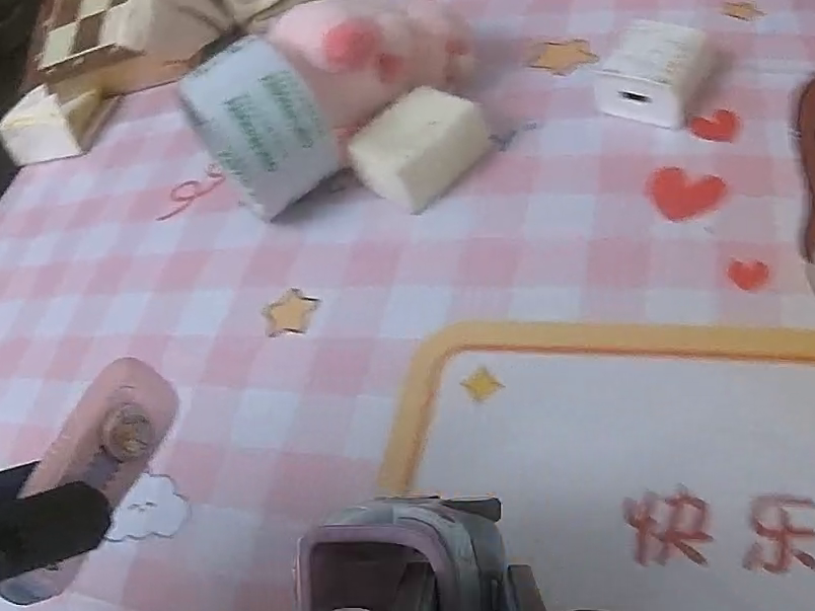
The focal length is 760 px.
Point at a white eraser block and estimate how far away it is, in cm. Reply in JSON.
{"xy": [427, 137], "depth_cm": 32.4}
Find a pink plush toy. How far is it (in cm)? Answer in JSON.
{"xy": [360, 55], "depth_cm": 31.3}
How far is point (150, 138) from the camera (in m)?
0.44
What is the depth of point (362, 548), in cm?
14.7
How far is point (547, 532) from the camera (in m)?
0.25
